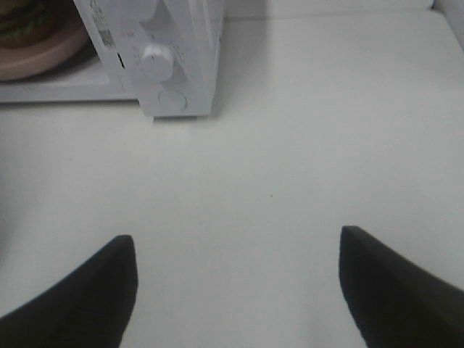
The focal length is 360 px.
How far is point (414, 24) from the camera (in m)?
0.587
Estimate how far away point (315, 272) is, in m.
0.360
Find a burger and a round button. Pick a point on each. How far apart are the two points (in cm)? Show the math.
Burger: pixel (27, 21), depth ≈ 52.6 cm
Round button: pixel (156, 57), depth ≈ 39.4 cm
Difference across the image ≈ 23.0 cm
Depth difference = 52.6 - 39.4 = 13.2 cm
Distance = sqrt(difference across the image^2 + depth difference^2) = sqrt(23.0^2 + 13.2^2) = 26.5 cm
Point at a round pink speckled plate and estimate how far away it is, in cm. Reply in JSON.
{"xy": [19, 63], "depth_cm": 48.1}
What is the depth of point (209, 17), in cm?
47.2
